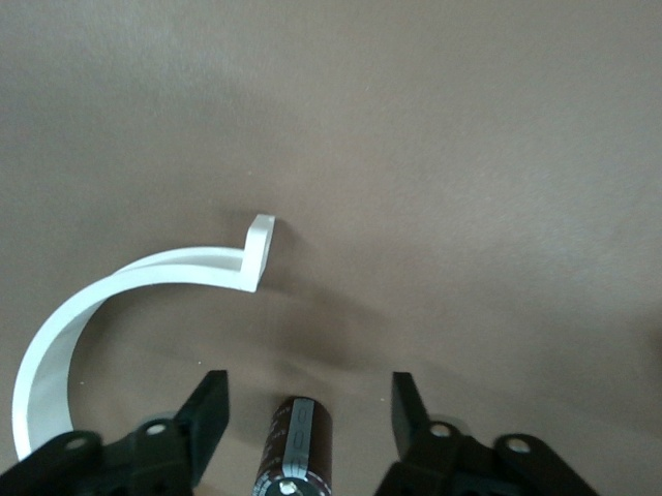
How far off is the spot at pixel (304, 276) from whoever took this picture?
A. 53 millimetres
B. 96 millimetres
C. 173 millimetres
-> C
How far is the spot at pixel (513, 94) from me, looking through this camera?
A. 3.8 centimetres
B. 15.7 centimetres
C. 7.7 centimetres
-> B
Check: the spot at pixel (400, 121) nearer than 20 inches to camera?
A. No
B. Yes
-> B
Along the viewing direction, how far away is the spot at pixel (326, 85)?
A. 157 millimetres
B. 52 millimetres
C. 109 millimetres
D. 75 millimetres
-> A
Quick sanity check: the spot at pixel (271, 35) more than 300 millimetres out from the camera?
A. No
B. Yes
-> A
